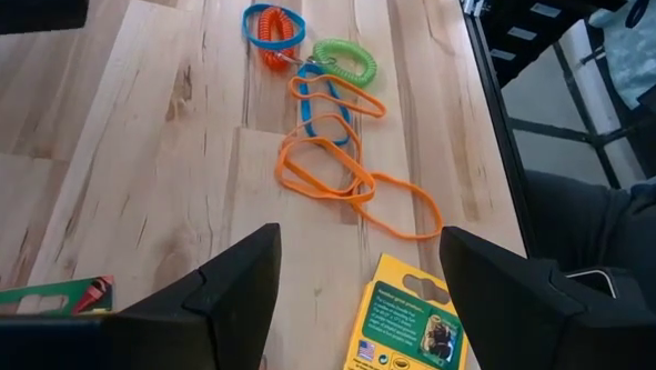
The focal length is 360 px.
sensor-to-green coil at <345, 63> distance: 11.8 inches.
sensor-to-red-and-blue coil at <272, 23> distance: 11.5 inches.
sensor-to-crayon box at <412, 328> distance: 8.3 inches.
sensor-to-surface at <255, 177> distance: 9.3 inches.
sensor-to-surface at <486, 187> distance: 11.5 inches.
sensor-to-surface at <265, 328> distance: 3.6 inches.
estimated depth of the surface at <490, 63>: 14.5 inches.
the surface at <135, 106> camera distance: 9.2 inches.
